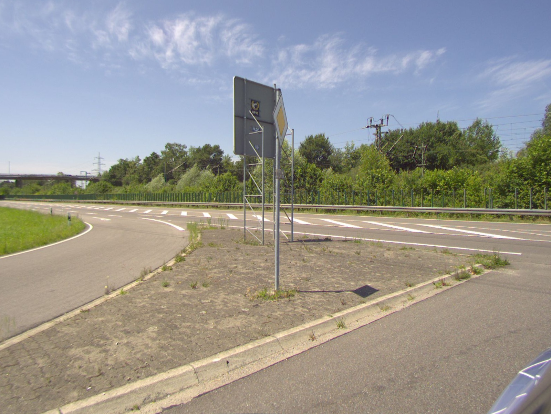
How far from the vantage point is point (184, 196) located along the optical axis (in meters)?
48.5

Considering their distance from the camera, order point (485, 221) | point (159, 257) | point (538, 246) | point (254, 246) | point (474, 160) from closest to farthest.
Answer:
point (159, 257), point (254, 246), point (538, 246), point (485, 221), point (474, 160)

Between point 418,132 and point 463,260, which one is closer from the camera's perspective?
point 463,260

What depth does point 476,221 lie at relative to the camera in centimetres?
2063

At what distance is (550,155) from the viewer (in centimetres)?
2201

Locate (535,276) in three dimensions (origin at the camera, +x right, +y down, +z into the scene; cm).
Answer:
(542, 139, 751)

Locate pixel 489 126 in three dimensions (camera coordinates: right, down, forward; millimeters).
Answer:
(35758, -13016, 59528)

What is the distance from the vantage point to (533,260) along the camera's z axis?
30.8 feet

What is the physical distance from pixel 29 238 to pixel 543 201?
89.4 ft

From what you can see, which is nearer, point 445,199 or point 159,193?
point 445,199

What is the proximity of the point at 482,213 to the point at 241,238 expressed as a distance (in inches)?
766

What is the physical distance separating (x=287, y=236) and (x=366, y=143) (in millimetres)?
63264

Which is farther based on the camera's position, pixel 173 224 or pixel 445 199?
pixel 445 199

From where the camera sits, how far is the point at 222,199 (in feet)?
128

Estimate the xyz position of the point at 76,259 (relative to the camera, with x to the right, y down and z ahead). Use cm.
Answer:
(-521, 133, 866)

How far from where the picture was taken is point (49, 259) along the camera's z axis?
28.5ft

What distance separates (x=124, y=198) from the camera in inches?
2217

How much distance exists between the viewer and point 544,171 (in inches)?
872

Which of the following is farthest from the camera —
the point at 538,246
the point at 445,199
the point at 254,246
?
the point at 445,199

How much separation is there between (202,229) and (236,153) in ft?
19.7

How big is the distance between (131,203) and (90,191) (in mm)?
24726

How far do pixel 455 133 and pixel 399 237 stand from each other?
5033cm

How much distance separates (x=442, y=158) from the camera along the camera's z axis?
54.1 meters
